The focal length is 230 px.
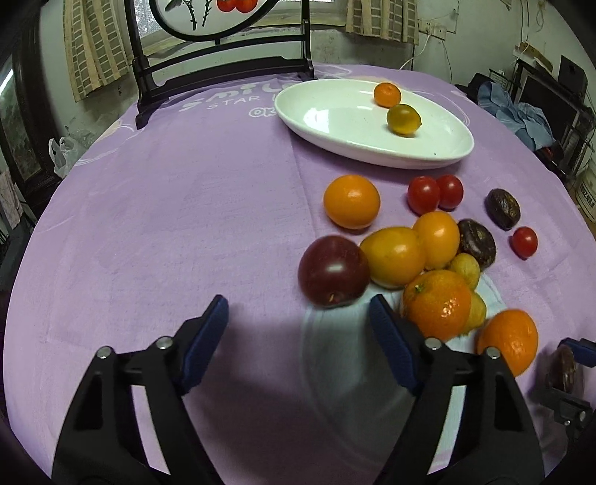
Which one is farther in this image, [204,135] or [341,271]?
[204,135]

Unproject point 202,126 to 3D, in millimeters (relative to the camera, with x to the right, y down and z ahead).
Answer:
(-131, -152, 269)

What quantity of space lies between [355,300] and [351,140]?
17.7cm

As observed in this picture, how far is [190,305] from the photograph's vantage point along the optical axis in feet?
0.418

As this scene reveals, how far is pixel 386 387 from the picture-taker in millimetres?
96

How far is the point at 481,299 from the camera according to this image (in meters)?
0.102

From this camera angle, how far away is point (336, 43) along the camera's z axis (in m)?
0.756

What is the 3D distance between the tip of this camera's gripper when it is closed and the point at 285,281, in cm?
1.3

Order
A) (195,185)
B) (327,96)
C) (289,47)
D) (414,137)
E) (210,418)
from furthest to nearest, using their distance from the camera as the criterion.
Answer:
(289,47)
(327,96)
(414,137)
(195,185)
(210,418)

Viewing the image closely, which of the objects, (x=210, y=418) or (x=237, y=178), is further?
(x=237, y=178)

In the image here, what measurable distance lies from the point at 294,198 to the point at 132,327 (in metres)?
0.155

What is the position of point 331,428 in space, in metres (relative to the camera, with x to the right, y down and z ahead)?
(0.017, 0.096, 0.085)

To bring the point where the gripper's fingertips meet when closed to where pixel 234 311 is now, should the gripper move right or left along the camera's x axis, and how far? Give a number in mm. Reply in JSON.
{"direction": "left", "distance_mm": 37}

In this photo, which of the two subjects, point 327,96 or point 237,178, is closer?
point 237,178

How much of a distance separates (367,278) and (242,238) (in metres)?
0.089

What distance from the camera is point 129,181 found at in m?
0.205

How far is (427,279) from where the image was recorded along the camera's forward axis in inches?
4.02

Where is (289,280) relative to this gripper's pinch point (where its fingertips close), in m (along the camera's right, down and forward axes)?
(-0.005, -0.008, 0.008)

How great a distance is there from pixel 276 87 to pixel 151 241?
34.8cm

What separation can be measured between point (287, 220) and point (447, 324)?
124mm

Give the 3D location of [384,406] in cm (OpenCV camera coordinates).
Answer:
(4.6, 8.9, 9.0)

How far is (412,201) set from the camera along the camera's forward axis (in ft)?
0.534

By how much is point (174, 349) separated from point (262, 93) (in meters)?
0.390

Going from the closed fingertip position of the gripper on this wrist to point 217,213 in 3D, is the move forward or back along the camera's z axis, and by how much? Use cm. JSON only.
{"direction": "forward", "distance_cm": 4.2}

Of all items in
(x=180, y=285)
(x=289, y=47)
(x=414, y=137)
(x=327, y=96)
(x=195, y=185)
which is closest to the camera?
(x=180, y=285)

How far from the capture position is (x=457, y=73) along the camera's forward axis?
809 millimetres

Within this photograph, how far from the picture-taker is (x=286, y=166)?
0.669 feet
